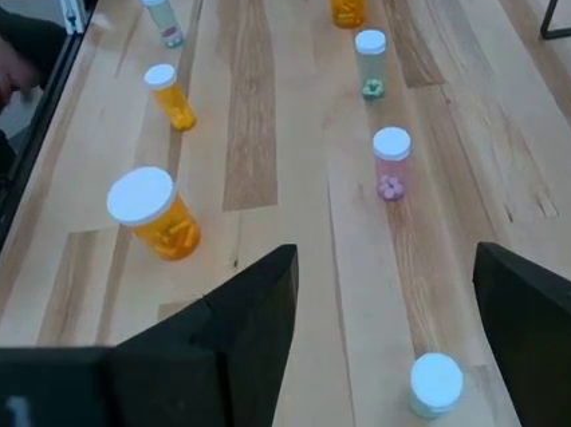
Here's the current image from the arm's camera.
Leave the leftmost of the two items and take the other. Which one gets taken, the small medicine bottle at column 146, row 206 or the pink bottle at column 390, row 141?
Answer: the pink bottle
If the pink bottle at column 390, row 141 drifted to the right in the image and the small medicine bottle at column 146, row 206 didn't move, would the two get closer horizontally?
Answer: no
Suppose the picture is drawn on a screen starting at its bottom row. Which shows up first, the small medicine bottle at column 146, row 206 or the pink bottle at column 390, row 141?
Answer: the small medicine bottle
